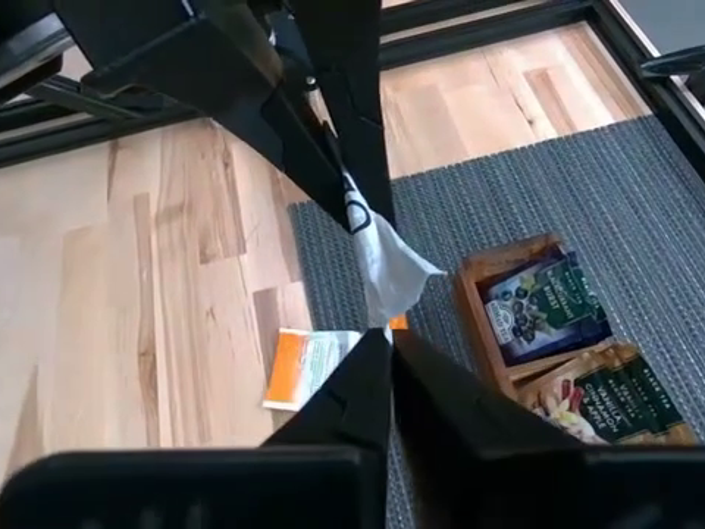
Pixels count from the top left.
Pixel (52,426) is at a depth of 37.5 cm.
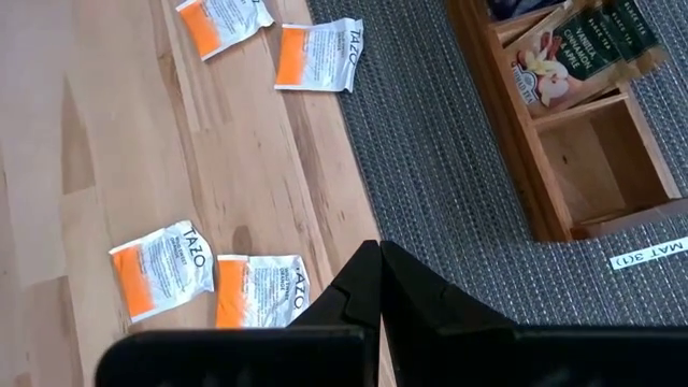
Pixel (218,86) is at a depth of 31.3 cm.
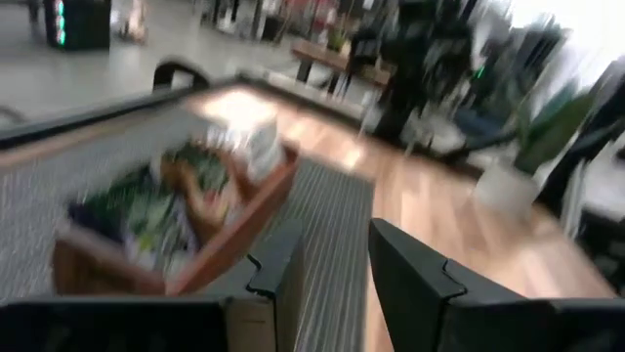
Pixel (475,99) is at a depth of 172.6 cm.
